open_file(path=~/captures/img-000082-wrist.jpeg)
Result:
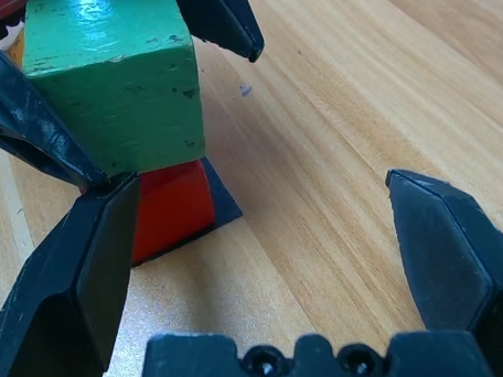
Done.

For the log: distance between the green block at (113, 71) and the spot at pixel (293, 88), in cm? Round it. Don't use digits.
Thirteen centimetres
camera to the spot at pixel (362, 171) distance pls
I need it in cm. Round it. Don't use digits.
Eighteen centimetres
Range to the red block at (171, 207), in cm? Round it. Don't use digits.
Fifteen centimetres
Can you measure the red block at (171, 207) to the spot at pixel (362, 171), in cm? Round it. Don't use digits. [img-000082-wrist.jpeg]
Eight centimetres
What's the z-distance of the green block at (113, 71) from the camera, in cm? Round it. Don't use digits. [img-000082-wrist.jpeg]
Nine centimetres
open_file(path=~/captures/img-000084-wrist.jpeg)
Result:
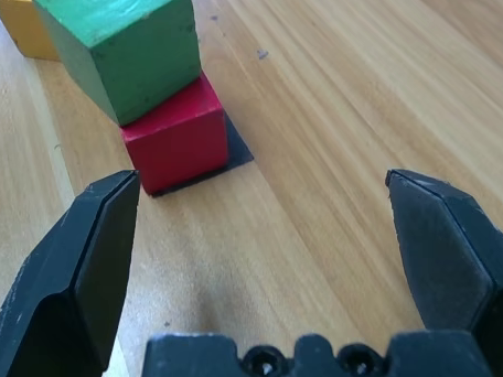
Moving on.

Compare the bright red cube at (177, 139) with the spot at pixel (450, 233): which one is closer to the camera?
The spot at pixel (450, 233)
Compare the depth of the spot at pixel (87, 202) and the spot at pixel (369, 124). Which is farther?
The spot at pixel (369, 124)
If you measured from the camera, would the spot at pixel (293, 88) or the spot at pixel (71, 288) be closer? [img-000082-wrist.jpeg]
The spot at pixel (71, 288)
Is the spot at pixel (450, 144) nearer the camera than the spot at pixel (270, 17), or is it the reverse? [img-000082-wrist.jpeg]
The spot at pixel (450, 144)
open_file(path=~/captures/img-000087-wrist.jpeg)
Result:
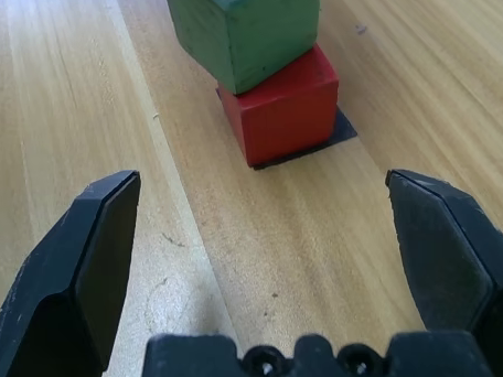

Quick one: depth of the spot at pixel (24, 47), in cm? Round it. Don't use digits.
Twenty-four centimetres
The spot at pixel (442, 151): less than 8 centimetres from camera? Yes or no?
No
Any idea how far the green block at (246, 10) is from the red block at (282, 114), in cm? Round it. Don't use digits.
Five centimetres
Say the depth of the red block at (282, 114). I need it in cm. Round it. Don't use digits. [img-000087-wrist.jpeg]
Seventeen centimetres
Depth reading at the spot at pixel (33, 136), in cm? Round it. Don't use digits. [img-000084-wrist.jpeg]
Twenty-one centimetres
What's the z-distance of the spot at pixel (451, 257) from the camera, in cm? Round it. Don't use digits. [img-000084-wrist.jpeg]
Nine centimetres
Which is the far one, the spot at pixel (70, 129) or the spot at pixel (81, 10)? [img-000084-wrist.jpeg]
The spot at pixel (70, 129)
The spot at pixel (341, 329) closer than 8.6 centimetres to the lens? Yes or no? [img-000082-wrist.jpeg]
No
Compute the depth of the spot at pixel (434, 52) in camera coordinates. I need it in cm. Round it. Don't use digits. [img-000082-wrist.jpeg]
Twenty-two centimetres
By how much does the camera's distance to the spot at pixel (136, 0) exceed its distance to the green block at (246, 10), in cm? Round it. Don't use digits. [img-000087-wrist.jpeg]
Thirteen centimetres
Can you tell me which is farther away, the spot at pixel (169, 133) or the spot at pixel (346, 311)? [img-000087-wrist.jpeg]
The spot at pixel (169, 133)
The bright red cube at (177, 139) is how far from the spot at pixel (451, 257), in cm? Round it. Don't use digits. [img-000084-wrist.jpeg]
Eleven centimetres
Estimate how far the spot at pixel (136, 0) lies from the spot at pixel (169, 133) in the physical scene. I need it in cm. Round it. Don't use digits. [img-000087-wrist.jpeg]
Eleven centimetres
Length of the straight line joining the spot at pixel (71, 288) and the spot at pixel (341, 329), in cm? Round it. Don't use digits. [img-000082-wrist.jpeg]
Ten centimetres
